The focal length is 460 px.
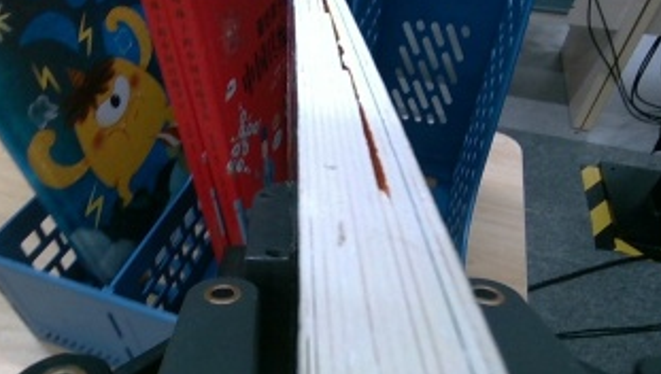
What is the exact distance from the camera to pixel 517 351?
6.6cm

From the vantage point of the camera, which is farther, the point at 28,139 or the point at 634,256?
the point at 634,256

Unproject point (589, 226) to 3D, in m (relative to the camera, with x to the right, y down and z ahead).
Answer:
(0.663, 0.102, 1.248)

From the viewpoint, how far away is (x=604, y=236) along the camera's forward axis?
3.979ft

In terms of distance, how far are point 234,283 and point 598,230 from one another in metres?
1.347

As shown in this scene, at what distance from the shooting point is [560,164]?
1.432 metres

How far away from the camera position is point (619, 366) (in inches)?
38.03

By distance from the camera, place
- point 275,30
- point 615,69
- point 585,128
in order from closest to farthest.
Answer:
1. point 275,30
2. point 615,69
3. point 585,128

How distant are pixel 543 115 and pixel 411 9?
4.705ft

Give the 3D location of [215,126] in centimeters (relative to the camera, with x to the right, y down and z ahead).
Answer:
(-5.3, -2.8, 20.7)

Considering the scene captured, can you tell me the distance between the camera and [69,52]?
0.776 ft

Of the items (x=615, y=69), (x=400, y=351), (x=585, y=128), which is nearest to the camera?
(x=400, y=351)

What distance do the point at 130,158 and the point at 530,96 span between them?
1.669m

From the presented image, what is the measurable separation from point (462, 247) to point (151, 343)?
0.172 m

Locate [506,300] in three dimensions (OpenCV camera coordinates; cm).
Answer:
(2.8, 1.9, 7.8)

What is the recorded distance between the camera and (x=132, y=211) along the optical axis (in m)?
0.299

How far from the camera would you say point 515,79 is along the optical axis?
70.49 inches

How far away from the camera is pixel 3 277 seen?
0.236 metres

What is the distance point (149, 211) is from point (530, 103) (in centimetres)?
161.6

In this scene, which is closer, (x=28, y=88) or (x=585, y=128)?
(x=28, y=88)

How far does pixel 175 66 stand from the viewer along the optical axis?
0.196 m

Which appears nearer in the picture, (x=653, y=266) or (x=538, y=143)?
(x=653, y=266)

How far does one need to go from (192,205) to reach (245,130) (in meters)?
0.080
